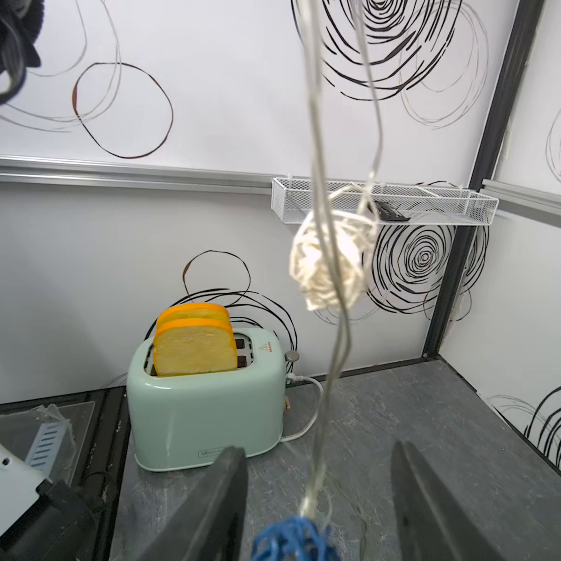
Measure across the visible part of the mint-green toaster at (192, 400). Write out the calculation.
Real size ≈ 21.2 cm
Edge pixels: (129, 408), (284, 389)
Size in the image = √((284 - 129)² + (408 - 389)²) = 156 px
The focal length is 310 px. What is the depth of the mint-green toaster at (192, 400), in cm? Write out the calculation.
Depth = focal length × real size / size in the image = 310 × 21.2 / 156 = 42.1 cm
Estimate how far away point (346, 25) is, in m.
0.505
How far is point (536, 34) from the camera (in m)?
0.599
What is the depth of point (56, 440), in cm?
49.8
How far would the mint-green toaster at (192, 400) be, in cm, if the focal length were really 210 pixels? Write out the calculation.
Depth = focal length × real size / size in the image = 210 × 21.2 / 156 = 28.5 cm
